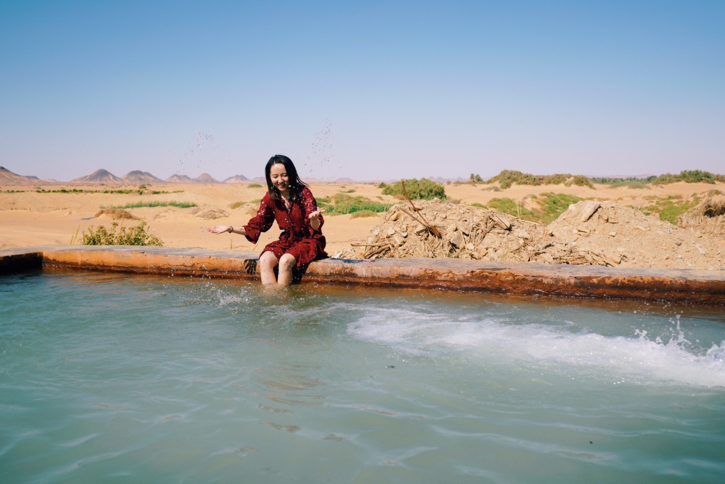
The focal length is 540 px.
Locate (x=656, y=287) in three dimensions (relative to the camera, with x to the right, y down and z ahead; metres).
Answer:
(2.07, 0.32, 3.83)

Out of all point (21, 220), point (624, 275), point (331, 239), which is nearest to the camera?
point (624, 275)

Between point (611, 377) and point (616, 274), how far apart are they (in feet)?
5.05

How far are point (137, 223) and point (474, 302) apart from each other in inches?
449

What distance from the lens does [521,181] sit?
27453 millimetres

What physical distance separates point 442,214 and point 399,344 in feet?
13.2

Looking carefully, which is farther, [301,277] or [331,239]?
[331,239]

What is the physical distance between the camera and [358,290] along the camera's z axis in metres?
4.45

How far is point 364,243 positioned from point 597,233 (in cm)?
386

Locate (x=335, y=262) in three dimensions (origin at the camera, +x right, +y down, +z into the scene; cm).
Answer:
(-23, 18, 467)

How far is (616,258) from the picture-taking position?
7430mm

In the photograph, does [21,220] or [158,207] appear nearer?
[21,220]

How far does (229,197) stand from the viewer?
89.5 feet

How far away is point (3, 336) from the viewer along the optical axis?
3.33 m

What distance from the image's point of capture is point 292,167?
4.71m

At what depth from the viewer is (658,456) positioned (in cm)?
191

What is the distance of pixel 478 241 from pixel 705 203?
7.43 m

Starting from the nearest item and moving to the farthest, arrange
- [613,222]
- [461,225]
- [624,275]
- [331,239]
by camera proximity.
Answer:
[624,275] → [461,225] → [613,222] → [331,239]

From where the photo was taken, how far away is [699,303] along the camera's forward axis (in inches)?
146

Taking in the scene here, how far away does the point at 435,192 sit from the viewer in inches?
766

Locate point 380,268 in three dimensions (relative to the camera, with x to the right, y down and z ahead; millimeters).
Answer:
(148, 221, 4508)

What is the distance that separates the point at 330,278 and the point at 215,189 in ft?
96.1

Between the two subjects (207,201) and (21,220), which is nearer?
(21,220)
